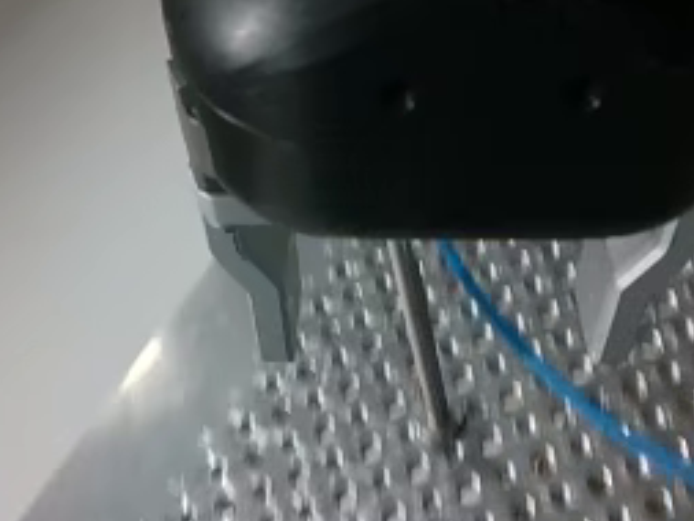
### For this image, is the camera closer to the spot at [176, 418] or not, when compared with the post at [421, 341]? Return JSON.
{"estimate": false}

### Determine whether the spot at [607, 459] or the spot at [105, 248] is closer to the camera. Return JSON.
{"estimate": "spot at [607, 459]"}

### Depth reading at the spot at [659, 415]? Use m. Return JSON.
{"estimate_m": 0.293}

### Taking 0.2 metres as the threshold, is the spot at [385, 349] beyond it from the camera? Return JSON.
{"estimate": true}

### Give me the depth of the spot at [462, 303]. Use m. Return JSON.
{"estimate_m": 0.342}

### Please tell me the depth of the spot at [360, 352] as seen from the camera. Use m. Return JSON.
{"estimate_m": 0.337}

